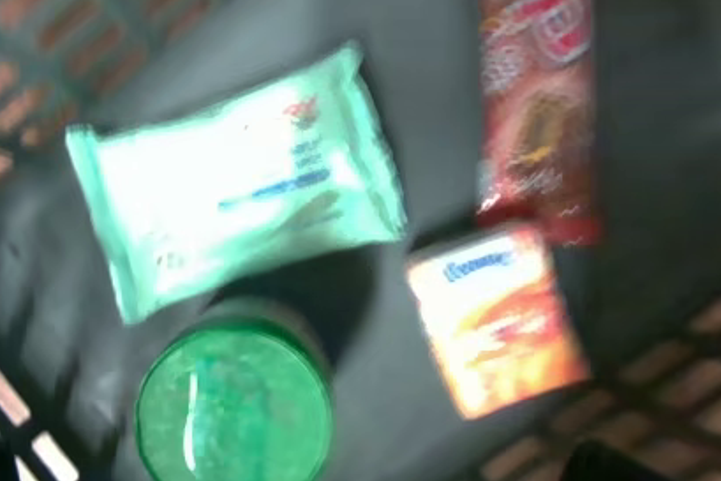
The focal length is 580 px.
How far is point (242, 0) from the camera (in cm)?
25.2
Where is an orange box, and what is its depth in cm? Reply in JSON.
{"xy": [498, 323], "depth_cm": 23.4}
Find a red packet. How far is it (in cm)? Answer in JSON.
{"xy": [536, 80], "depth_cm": 24.1}
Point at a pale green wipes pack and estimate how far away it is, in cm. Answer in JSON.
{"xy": [237, 178], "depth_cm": 23.8}
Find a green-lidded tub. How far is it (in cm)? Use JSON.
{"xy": [233, 425], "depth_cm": 17.8}
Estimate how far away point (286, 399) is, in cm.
17.7
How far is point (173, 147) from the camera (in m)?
0.239
